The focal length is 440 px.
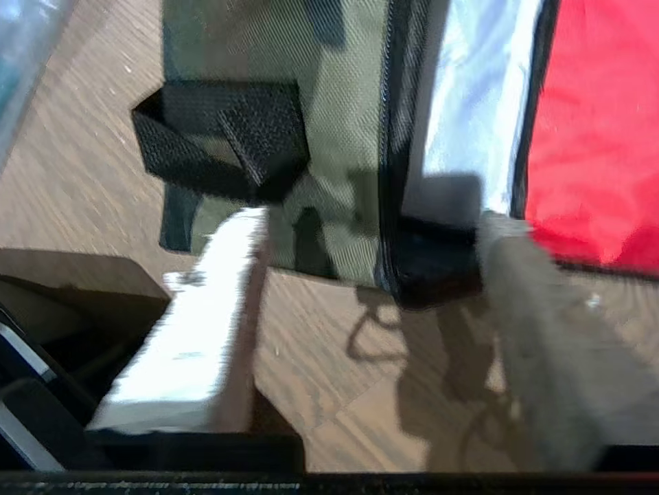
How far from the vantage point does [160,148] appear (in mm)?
215

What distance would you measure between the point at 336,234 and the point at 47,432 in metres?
0.191

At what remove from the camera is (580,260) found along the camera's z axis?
0.355 m

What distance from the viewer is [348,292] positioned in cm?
42.9

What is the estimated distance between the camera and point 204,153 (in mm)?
202

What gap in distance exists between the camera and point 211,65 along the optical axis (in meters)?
0.200

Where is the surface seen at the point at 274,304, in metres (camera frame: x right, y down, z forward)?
(-0.054, 0.058, 0.446)

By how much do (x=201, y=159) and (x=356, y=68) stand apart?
0.083 meters

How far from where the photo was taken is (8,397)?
0.761 feet

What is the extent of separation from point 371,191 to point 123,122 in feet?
1.209

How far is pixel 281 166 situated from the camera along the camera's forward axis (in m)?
0.173

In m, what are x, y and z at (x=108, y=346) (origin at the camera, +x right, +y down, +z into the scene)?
(-0.204, 0.091, 0.409)

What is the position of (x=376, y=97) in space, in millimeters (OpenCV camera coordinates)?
(17, -54, 159)

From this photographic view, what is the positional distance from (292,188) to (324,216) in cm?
1.7

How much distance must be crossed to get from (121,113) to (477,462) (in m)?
0.492

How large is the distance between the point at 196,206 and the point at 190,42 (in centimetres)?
7.6

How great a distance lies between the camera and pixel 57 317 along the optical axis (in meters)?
0.400

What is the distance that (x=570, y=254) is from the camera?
35.3 centimetres
